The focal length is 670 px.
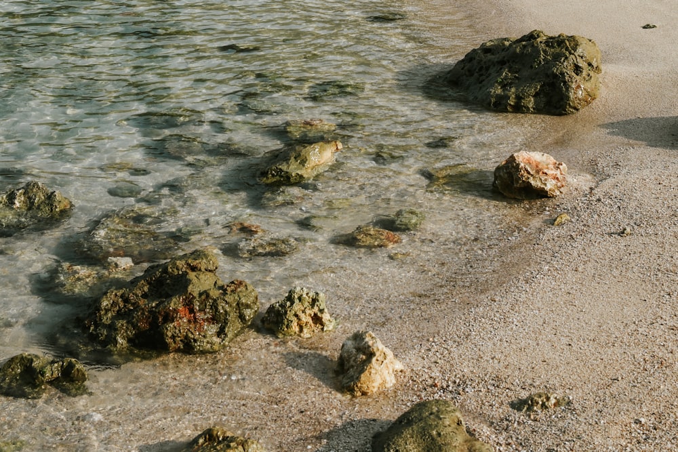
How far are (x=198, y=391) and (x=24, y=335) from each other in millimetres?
1600

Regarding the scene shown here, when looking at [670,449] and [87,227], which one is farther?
[87,227]

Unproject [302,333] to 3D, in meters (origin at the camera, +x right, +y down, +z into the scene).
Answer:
(-0.27, 0.79, 4.96)

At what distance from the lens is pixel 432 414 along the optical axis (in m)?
3.78

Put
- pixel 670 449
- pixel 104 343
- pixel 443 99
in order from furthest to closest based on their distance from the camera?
pixel 443 99 → pixel 104 343 → pixel 670 449

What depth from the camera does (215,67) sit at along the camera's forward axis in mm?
10547

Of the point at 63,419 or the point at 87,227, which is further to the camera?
the point at 87,227

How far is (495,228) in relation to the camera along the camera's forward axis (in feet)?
21.0

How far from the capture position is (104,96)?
9.50m

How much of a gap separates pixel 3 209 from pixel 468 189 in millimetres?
4704

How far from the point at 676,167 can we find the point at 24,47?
389 inches

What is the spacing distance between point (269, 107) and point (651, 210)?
5.10 metres

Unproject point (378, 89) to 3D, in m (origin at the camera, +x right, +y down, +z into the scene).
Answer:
(0.58, -1.99, 9.77)

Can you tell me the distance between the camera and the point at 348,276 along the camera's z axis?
5.73 metres

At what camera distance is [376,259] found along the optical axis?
5.93 metres

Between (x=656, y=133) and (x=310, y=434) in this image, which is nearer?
(x=310, y=434)

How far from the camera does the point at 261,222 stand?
6.60 metres

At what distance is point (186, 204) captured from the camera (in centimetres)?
695

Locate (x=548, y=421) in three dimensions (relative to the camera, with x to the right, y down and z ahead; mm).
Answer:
(1246, 1163, 3992)

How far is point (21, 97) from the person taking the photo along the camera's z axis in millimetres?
9320

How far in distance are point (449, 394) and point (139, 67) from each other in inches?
319

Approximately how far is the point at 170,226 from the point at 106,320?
1714mm

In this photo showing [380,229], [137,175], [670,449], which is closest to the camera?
[670,449]
